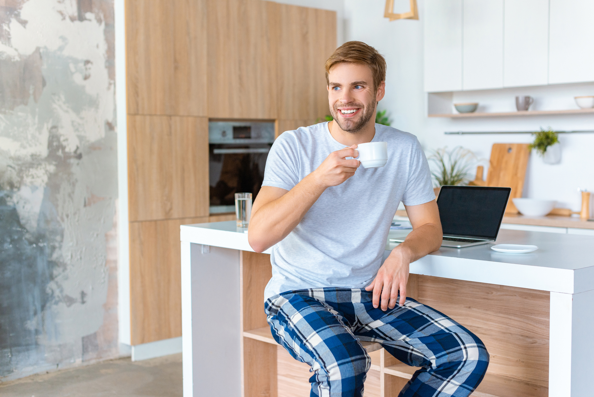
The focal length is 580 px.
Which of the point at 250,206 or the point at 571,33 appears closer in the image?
the point at 250,206

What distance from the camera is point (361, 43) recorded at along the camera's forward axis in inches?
66.9

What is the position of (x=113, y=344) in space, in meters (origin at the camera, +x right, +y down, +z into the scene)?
(-1.16, 0.93, 3.71)

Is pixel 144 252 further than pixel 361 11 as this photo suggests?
No

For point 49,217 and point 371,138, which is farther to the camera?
point 49,217

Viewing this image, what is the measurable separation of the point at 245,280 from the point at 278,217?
3.06 feet

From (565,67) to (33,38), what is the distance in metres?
3.15

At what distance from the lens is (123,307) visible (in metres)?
3.68

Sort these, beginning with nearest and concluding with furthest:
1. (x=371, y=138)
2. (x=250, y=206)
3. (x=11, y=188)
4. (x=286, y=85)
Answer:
1. (x=371, y=138)
2. (x=250, y=206)
3. (x=11, y=188)
4. (x=286, y=85)

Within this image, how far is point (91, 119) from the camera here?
11.7 feet

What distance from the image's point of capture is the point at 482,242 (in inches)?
74.0

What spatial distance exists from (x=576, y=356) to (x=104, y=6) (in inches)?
128

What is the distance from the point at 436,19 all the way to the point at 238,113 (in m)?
1.56

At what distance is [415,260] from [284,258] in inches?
15.2

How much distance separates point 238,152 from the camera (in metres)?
4.11

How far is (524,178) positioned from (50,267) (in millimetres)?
3086

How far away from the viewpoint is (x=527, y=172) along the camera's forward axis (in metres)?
4.05

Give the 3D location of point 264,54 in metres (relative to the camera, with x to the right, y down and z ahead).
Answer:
(-0.23, -1.03, 4.17)

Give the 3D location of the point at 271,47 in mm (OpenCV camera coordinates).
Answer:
(-185, -1087, 4211)

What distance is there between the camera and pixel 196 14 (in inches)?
150

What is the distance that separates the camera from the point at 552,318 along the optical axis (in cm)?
141

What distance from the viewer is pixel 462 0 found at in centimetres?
402

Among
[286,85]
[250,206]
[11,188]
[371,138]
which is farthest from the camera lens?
[286,85]
